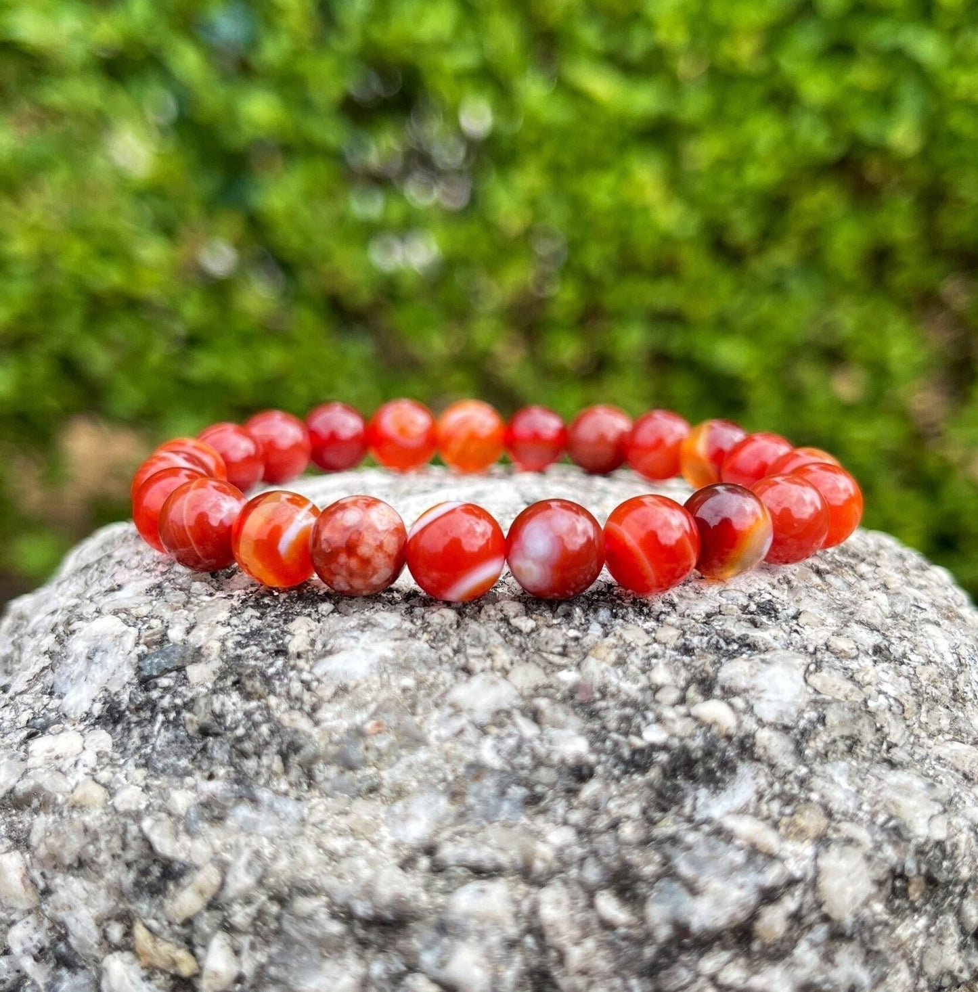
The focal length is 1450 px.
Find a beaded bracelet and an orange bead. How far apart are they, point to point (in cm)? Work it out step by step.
Beaded bracelet: pixel (468, 538), depth ≈ 12.2 cm
Orange bead: pixel (275, 538), depth ≈ 12.4 cm
Offset across the image ≈ 1.7 cm
Depth offset = 12.4 - 12.2 = 0.2 cm
Total distance = √(offset across the image² + depth offset²) = √(1.7² + 0.2²) = 1.7 cm
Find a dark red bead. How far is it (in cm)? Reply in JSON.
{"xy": [336, 436], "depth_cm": 16.3}
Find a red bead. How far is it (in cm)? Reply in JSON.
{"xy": [554, 549], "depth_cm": 12.2}
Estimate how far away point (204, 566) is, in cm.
13.1
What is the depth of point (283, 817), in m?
0.112
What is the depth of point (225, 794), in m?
0.113
